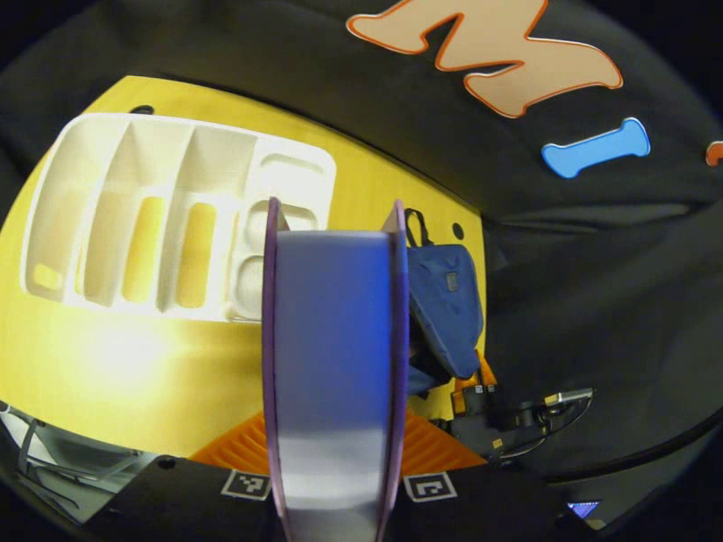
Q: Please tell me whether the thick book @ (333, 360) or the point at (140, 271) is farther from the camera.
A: point at (140, 271)
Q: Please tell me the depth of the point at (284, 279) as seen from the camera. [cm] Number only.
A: 7.6
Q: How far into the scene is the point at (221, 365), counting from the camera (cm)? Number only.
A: 37.2
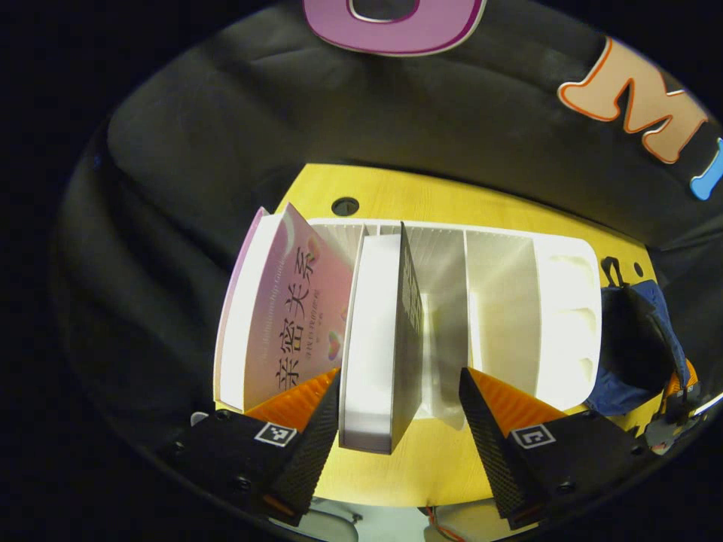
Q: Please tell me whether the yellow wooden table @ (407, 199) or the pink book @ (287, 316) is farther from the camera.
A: yellow wooden table
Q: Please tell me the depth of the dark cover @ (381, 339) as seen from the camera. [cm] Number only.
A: 13.2
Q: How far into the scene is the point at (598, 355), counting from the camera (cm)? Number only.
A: 16.3
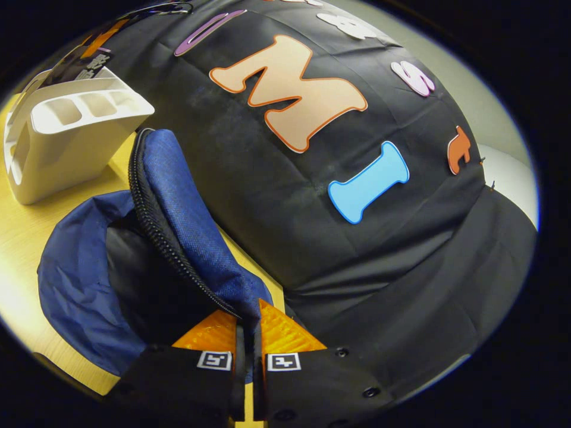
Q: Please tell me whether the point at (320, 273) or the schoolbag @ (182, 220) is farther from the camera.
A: point at (320, 273)
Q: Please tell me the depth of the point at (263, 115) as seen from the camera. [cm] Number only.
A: 45.1
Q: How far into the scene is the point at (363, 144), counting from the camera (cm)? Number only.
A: 49.7
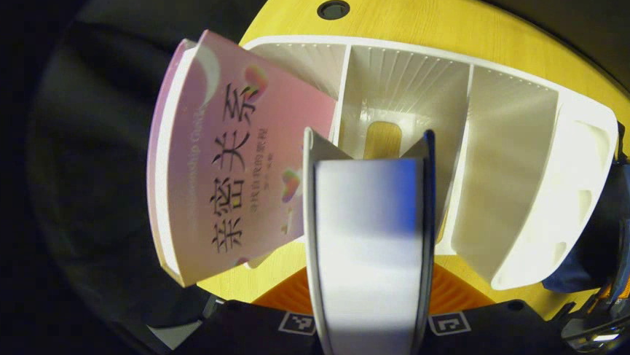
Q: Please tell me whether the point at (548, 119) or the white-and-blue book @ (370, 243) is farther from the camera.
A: point at (548, 119)
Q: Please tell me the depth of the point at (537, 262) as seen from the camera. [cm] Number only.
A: 15.1
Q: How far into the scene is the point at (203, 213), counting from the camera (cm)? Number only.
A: 12.1
